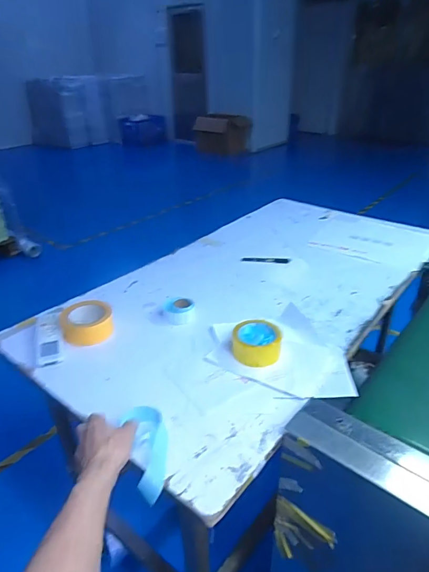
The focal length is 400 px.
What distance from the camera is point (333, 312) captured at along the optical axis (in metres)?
0.945

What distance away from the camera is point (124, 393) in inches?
28.60

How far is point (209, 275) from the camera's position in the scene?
111.3cm

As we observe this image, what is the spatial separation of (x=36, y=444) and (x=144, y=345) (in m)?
1.030

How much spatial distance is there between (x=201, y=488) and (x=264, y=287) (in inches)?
23.05

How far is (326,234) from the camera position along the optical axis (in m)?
1.344

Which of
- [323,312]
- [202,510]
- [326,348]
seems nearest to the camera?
[202,510]

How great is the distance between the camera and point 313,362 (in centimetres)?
77.1

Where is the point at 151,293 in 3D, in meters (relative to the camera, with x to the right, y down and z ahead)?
(-0.163, 0.020, 1.042)

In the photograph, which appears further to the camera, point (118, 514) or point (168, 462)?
point (118, 514)

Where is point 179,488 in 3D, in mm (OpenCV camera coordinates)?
(-50, 283, 560)

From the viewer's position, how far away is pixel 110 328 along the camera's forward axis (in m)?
0.885

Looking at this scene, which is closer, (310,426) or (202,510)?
(202,510)

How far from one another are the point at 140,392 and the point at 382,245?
898 millimetres

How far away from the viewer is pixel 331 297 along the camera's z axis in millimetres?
996

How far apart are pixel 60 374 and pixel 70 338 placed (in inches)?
3.96

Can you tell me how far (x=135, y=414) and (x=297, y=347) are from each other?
35.2 cm

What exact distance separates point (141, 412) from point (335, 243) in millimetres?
873

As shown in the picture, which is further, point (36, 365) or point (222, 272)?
point (222, 272)

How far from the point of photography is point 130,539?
40.72 inches

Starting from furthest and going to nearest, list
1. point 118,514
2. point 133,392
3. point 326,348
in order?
point 118,514 → point 326,348 → point 133,392

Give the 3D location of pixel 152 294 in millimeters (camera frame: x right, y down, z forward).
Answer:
(-159, 22, 1035)

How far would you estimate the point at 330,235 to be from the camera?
1.328 meters
